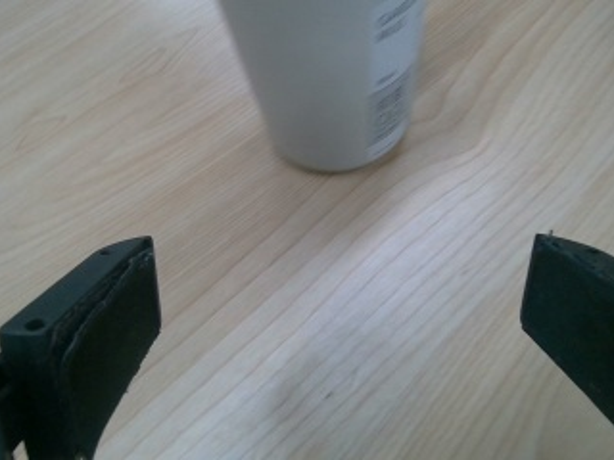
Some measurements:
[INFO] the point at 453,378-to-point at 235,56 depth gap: 10 centimetres
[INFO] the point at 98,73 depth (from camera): 26 centimetres
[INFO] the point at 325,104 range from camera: 15 centimetres
